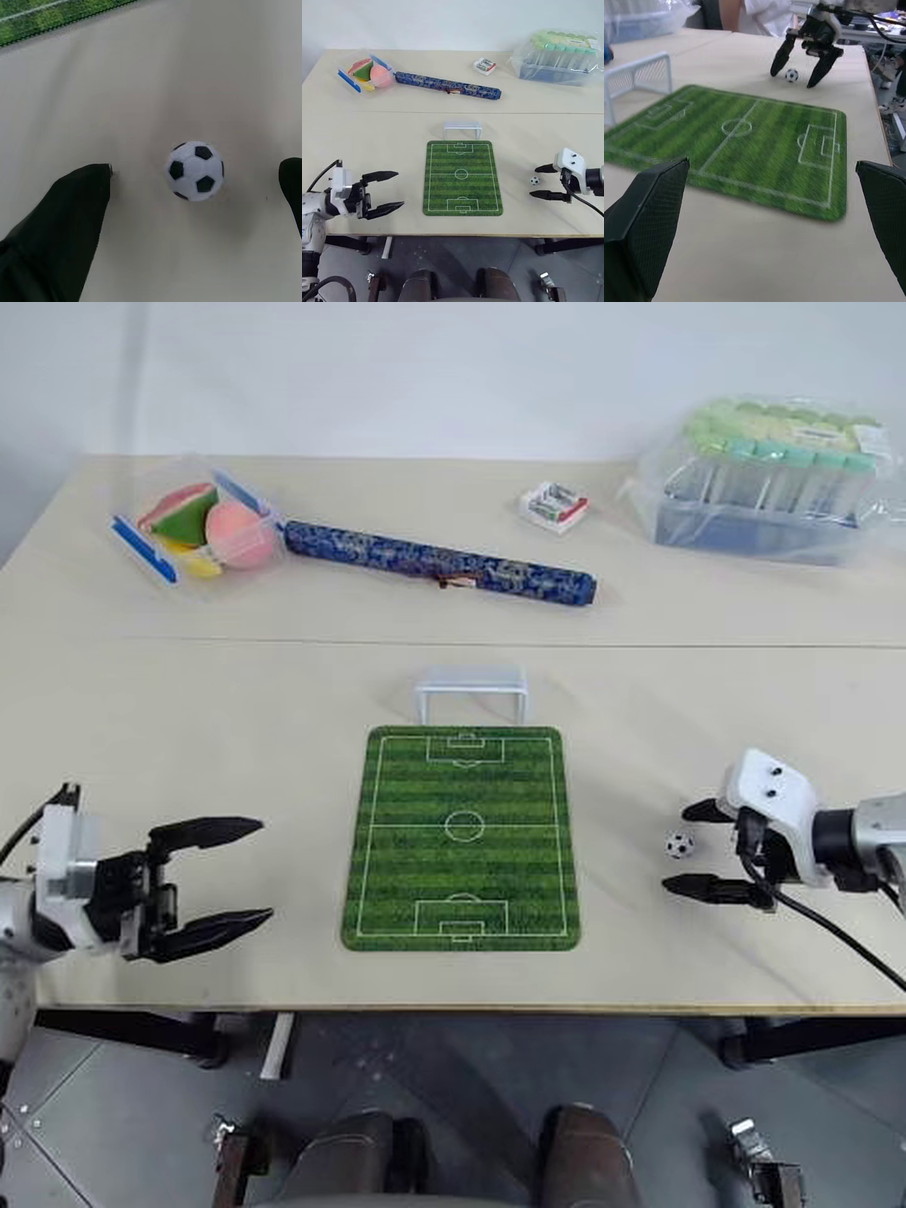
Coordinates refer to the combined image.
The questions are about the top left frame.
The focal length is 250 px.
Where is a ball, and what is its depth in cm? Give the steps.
Position in the image: (195, 169)
Opposite edges: (164, 170), (224, 170)
Apparent size = 224 - 164 = 60 px
Physical size ≈ 2.3 cm
Distance = focal length · physical size / apparent size = 250 · 2.3 / 60 = 9.6 cm
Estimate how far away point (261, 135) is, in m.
0.11
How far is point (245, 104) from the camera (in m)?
0.11
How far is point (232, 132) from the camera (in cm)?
10.7
